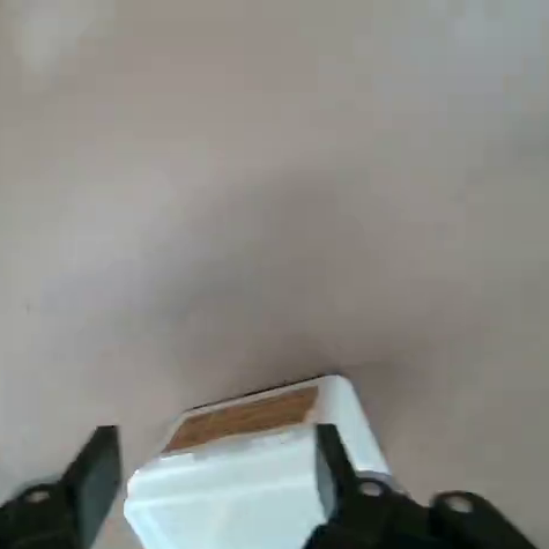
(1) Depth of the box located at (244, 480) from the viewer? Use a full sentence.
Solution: From the viewpoint of this photo, the box located at (244, 480) is 36 cm away.
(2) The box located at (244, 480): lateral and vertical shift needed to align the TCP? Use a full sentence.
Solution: Lining the jaws up with the box located at (244, 480) requires a translation of 1 cm right and 13 cm down.
